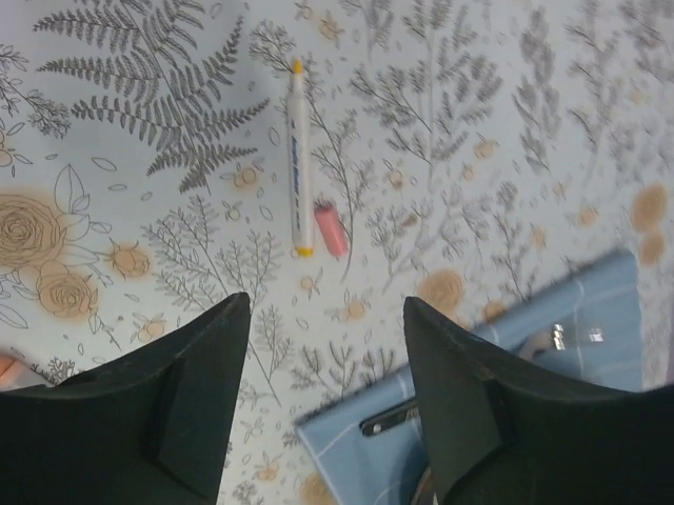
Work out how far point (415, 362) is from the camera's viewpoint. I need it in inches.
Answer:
Approx. 5.2 in.
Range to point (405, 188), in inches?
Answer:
Approx. 10.7 in.
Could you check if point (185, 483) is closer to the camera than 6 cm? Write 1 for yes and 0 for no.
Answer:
0
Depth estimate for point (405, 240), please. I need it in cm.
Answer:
Approx. 28.4 cm.
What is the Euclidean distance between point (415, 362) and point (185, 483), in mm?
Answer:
Approx. 75 mm.
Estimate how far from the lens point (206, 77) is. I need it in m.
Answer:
Approx. 0.220 m.
